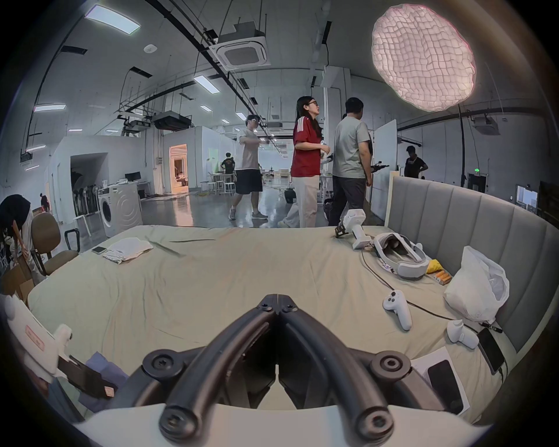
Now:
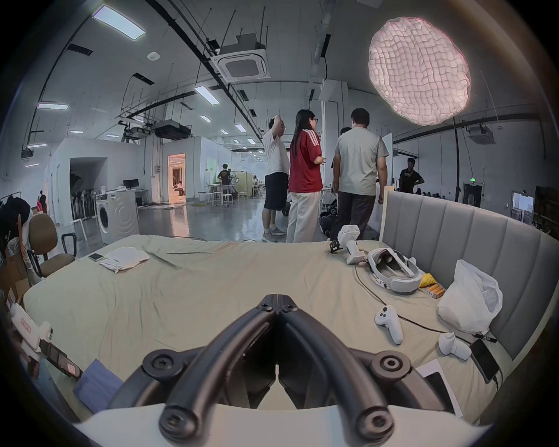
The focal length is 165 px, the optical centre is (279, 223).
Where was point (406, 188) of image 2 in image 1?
[411, 175]
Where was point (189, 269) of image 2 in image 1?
[193, 256]
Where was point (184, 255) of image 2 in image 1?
[188, 243]
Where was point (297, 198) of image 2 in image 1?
[299, 184]
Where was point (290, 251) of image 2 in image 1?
[295, 237]
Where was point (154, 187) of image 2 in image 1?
[156, 178]
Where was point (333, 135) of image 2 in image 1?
[335, 121]
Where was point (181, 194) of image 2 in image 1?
[183, 184]
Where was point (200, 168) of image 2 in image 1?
[202, 158]
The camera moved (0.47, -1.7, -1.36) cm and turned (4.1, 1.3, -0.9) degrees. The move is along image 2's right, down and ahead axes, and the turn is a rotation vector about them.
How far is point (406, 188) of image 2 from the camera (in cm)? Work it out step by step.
In image 1: (411, 175)
Lens distortion: too large to triangulate
Depth by eye ≈ 312.3 cm
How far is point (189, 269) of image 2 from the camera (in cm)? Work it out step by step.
In image 1: (193, 256)
Lens distortion: too large to triangulate
Depth by eye ≈ 63.4 cm
